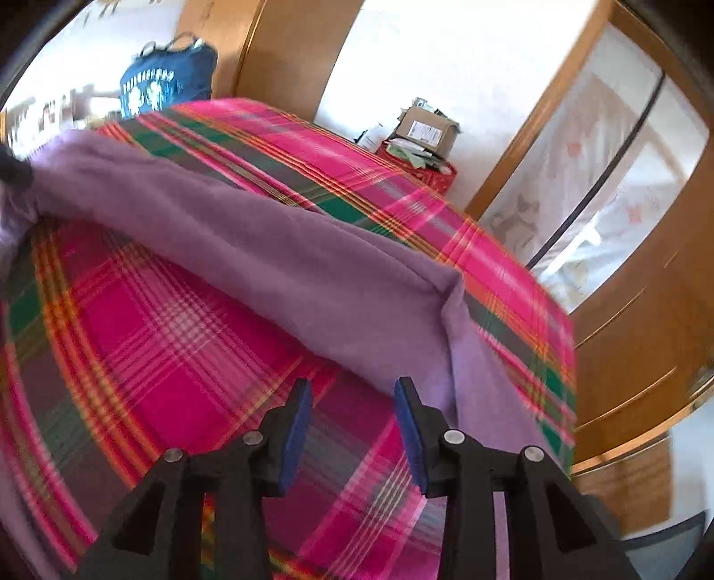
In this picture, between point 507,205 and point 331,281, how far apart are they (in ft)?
4.467

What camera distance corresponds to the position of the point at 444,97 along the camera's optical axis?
32.84 inches

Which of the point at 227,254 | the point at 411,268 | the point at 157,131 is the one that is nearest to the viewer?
the point at 227,254

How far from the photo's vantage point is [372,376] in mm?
144

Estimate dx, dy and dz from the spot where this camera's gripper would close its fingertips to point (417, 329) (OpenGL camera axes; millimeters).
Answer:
(40, 25, -48)

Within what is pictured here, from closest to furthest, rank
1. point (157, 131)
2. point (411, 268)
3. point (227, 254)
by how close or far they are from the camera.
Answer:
point (227, 254)
point (411, 268)
point (157, 131)

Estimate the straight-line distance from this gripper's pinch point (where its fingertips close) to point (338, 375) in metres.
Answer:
0.016

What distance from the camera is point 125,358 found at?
0.329ft

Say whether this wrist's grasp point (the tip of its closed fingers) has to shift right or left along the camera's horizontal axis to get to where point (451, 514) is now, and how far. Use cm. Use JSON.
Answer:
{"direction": "right", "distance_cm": 2.3}

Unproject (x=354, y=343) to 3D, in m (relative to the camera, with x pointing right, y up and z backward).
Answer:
(0.000, -0.017, -0.152)

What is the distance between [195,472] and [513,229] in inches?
59.70

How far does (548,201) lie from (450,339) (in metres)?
1.348

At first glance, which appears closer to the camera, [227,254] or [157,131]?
[227,254]

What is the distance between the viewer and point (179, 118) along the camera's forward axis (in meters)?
0.279

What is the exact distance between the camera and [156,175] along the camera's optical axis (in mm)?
158

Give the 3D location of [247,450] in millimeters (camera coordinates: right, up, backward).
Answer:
(-34, -43, -74)

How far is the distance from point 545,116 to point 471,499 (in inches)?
48.38

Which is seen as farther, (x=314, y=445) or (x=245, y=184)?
(x=245, y=184)

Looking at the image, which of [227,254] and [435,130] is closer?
[227,254]

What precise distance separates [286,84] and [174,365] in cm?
132.0

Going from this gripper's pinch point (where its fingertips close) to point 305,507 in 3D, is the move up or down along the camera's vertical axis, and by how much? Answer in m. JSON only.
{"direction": "down", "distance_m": 0.048}

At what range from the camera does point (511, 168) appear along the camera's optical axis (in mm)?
863

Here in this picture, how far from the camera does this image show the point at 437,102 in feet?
2.827

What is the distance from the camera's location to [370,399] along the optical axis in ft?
0.459

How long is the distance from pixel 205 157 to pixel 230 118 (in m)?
0.173

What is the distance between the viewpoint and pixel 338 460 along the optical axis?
0.114 m

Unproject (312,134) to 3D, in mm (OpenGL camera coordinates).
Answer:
(-66, 275, -353)
